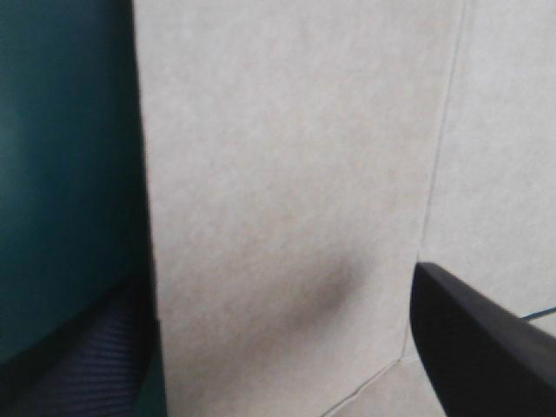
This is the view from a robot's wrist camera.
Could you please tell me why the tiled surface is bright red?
The tiled surface isn't bright red; it is a pale beige.
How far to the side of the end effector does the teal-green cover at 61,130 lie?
0.050 meters left
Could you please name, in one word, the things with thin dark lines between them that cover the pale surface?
Tiles
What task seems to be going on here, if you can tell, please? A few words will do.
No clear task is visible
